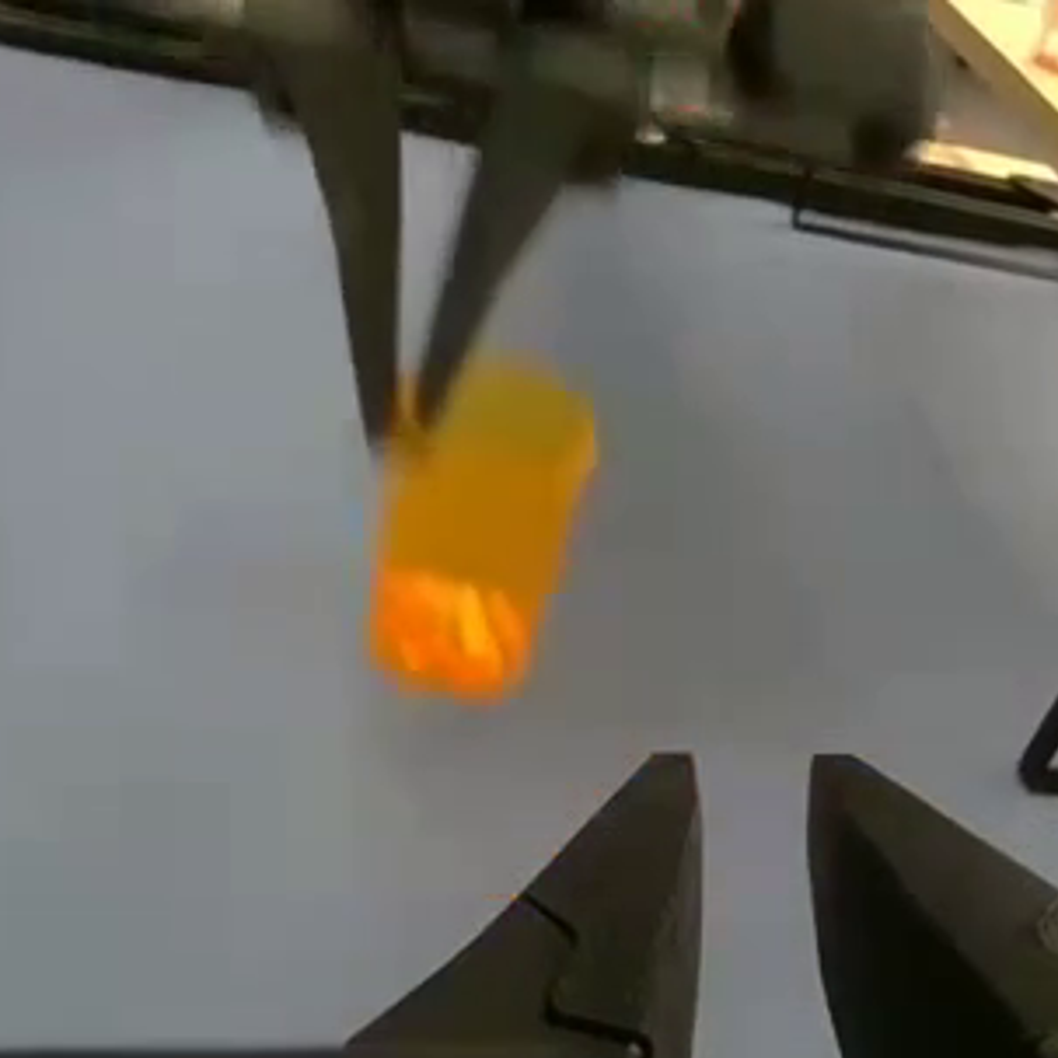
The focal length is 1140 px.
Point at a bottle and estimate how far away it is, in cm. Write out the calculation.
Location: (476, 529)
Edge pixels: (423, 688), (520, 367)
Size in pixels = √((520 − 423)² + (688 − 367)²) = 335 px
Real size ≈ 7.3 cm
Depth = focal length × real size / size in pixels = 1140 × 7.3 / 335 = 24.8 cm
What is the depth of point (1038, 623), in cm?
40.5
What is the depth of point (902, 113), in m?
0.22
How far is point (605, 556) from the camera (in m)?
0.38
